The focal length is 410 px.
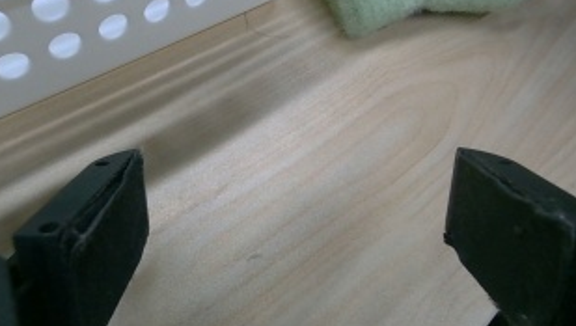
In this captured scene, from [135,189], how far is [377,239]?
7.8cm

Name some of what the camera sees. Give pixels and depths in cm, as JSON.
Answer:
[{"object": "basket wall", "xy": [58, 21], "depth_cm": 10.2}]

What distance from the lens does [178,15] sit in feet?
0.43

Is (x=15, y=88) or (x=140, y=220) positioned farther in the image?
(x=15, y=88)

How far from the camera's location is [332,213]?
13.1cm

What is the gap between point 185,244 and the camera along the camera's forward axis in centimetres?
11.6

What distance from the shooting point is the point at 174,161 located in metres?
0.13

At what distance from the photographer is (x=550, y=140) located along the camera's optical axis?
16.6cm

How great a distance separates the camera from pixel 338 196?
134 millimetres

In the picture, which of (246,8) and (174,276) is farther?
(246,8)

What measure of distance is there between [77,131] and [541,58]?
0.646 feet

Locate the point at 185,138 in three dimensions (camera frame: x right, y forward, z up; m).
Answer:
(-0.034, 0.130, 0.008)

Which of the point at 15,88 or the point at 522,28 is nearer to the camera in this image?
the point at 15,88

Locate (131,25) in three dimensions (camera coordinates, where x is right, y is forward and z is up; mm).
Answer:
(-49, 121, 43)

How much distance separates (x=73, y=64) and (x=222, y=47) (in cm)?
5.3

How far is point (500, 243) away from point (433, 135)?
8.3cm

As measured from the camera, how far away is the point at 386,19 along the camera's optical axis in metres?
0.17

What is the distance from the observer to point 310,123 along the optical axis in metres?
0.14
